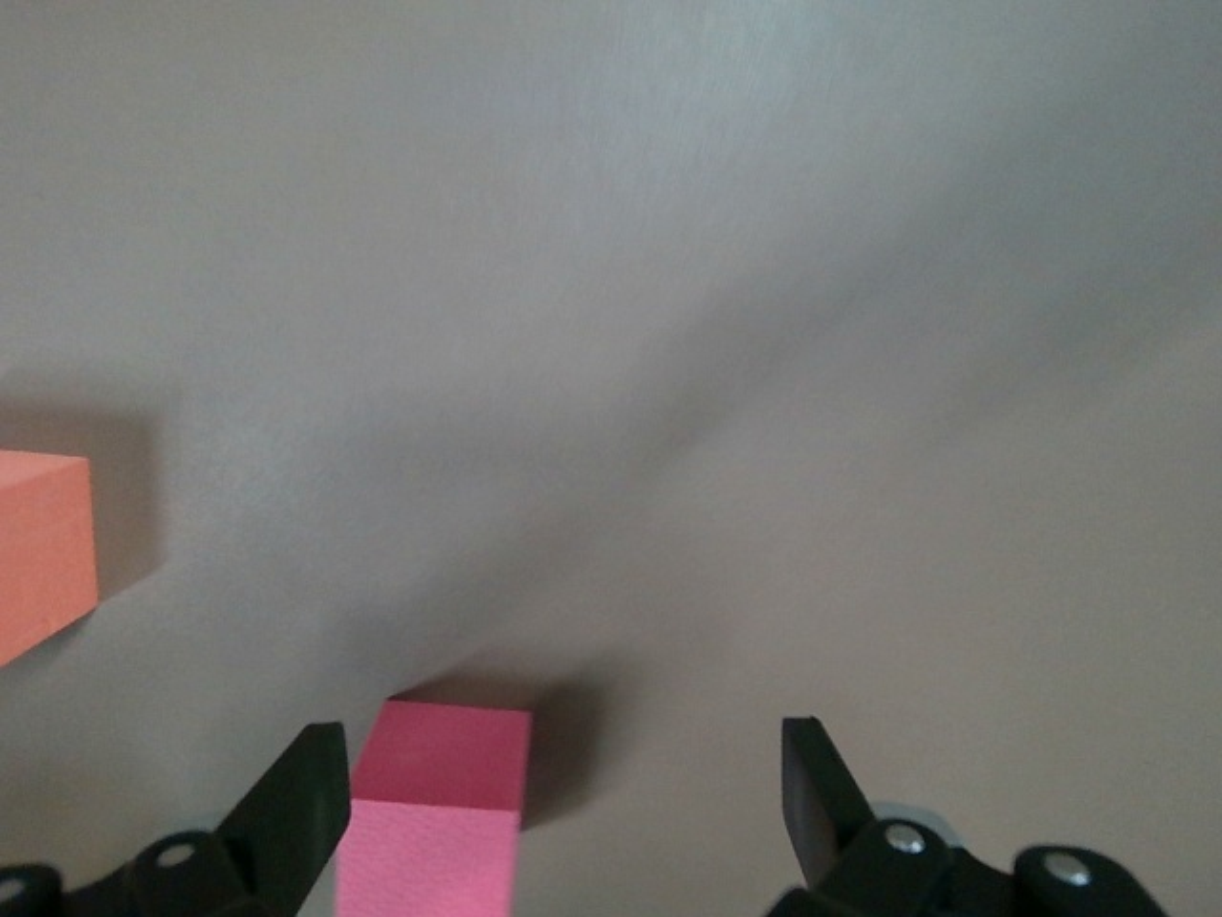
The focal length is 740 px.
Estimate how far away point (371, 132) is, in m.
0.250
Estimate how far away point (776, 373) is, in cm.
27.3
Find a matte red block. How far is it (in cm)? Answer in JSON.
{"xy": [48, 568], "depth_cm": 25.9}
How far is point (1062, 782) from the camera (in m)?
0.318
